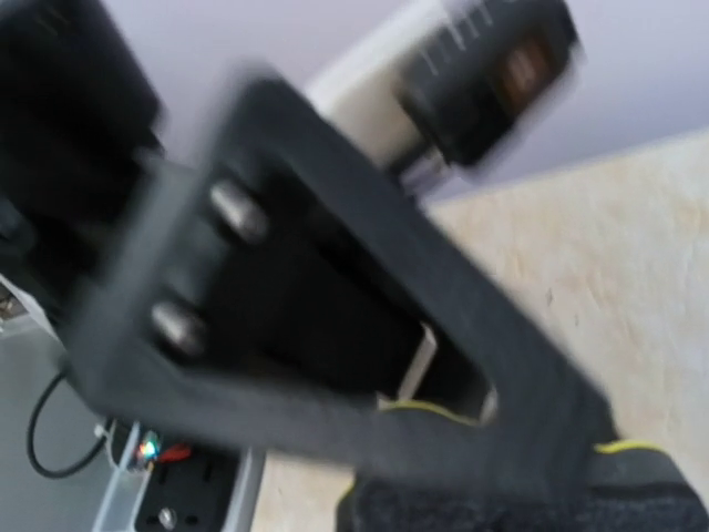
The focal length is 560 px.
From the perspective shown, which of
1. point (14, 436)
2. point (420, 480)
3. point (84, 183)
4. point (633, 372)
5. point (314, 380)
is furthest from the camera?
point (14, 436)

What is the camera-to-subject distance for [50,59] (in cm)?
13.8

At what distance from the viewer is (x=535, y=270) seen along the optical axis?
37.4 cm

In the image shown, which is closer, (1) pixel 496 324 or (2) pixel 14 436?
(1) pixel 496 324

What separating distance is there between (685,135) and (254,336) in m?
0.476

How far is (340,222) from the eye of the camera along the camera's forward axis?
8.6 centimetres

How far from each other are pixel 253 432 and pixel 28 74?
0.118 metres

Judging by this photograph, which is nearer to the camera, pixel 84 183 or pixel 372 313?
pixel 372 313

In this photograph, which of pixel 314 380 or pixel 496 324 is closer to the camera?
pixel 496 324

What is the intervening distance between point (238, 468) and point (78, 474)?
0.529 feet

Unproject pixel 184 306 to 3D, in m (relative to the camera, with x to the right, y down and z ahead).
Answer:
(-0.027, 0.007, 0.091)

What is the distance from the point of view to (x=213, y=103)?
55.3cm

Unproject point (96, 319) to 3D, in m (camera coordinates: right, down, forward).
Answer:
(-0.045, 0.010, 0.095)

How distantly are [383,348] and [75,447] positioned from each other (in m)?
0.417

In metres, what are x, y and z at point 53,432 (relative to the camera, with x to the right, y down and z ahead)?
(-0.270, 0.153, 0.471)

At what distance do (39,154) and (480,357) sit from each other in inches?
5.39

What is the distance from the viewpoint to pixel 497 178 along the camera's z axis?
0.496m

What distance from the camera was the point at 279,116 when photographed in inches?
3.61

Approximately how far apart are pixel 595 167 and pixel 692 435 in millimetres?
235

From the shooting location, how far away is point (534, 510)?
6.6 cm

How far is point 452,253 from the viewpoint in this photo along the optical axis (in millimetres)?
80

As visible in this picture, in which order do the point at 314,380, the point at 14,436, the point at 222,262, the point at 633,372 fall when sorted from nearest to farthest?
1. the point at 222,262
2. the point at 314,380
3. the point at 633,372
4. the point at 14,436

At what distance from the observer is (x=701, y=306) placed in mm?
297
